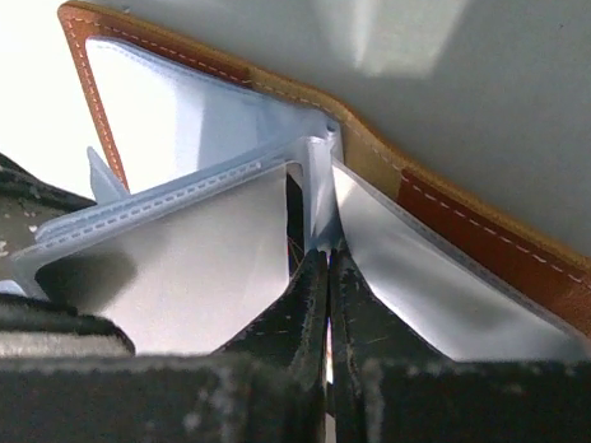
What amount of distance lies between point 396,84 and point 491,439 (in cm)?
8.2

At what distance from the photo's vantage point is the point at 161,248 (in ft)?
0.36

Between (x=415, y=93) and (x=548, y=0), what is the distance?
3.0 centimetres

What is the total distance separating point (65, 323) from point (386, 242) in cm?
6.3

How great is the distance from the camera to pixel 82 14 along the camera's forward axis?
0.14 meters

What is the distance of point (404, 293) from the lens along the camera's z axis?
117 mm

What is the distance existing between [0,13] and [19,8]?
0.51 inches

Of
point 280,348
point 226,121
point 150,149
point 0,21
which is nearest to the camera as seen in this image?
point 280,348

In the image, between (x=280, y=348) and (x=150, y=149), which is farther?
(x=150, y=149)

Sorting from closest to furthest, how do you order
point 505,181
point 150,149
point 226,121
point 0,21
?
point 505,181, point 226,121, point 150,149, point 0,21

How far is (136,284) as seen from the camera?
113 millimetres

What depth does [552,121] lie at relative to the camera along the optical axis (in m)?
0.09

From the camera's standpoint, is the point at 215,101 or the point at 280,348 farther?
the point at 215,101

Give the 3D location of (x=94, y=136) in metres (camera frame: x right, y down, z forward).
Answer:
(-0.067, -0.029, 0.187)

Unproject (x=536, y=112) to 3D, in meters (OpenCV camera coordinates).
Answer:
(0.042, -0.019, 0.091)

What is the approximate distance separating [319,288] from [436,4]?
0.191ft

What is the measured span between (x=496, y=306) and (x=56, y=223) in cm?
8.6

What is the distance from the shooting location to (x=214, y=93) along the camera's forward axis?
0.12 m

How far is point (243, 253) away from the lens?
0.404ft

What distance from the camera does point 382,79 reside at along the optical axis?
0.10 metres

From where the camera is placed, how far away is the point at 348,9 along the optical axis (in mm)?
99

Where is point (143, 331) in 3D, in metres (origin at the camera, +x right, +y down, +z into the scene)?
(-0.033, 0.024, 0.122)

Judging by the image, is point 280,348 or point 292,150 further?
point 292,150
